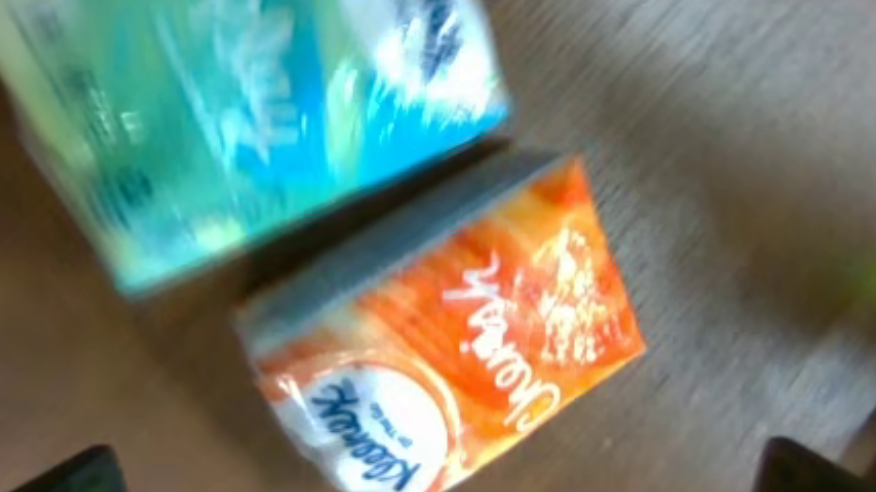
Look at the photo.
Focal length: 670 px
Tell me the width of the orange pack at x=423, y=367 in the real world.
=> 7 centimeters
